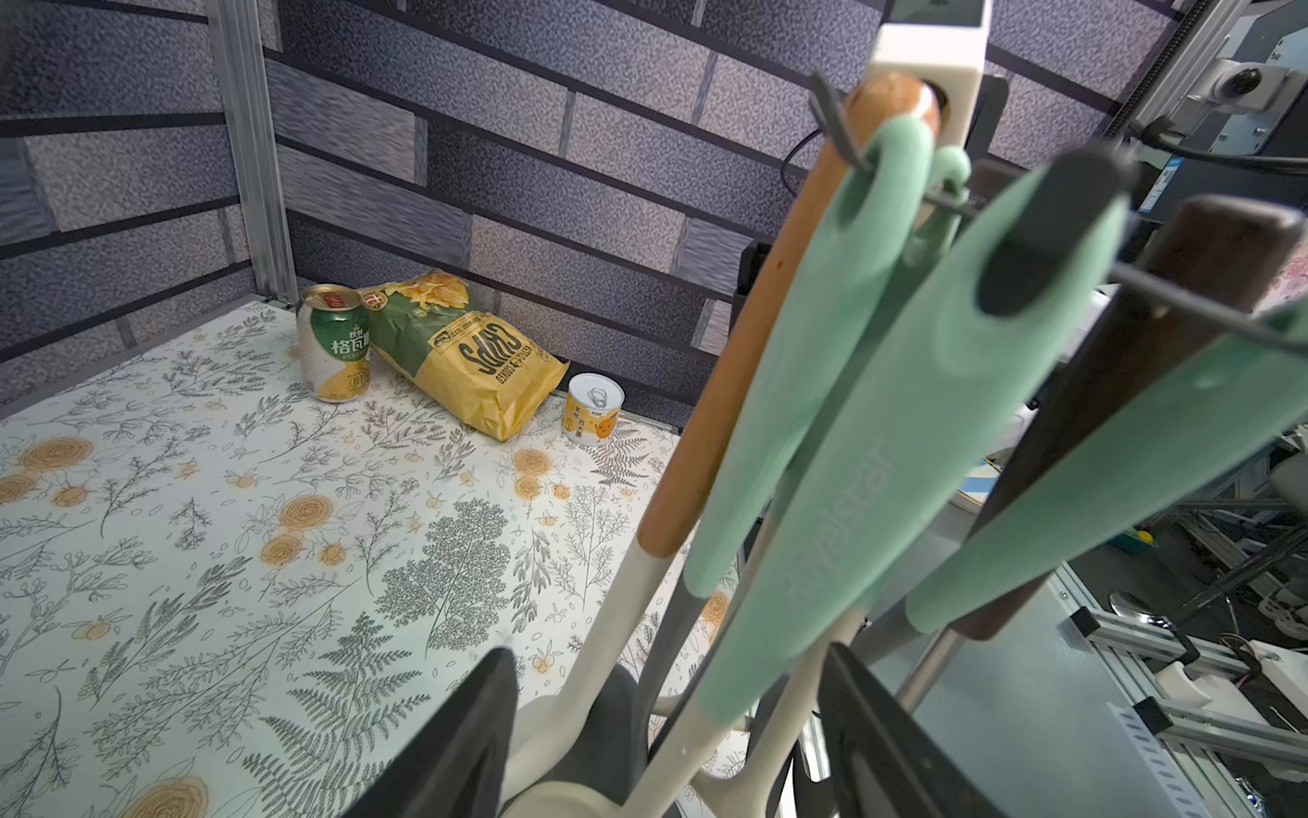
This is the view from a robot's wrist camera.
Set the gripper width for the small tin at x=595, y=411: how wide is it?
7.0 cm
